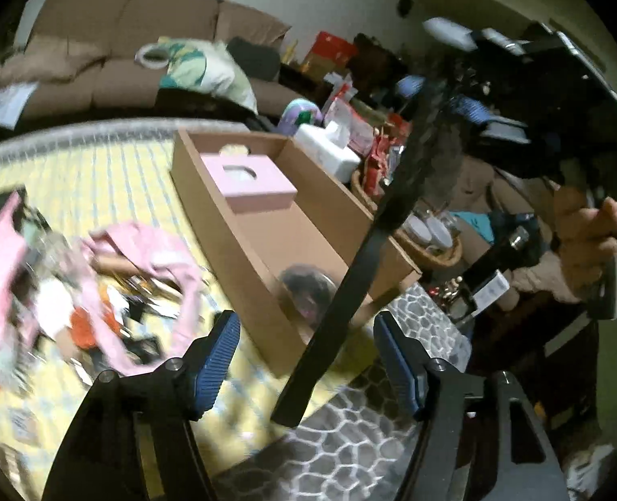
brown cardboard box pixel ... 268,285
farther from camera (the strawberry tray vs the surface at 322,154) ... not found
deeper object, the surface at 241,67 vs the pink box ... the surface at 241,67
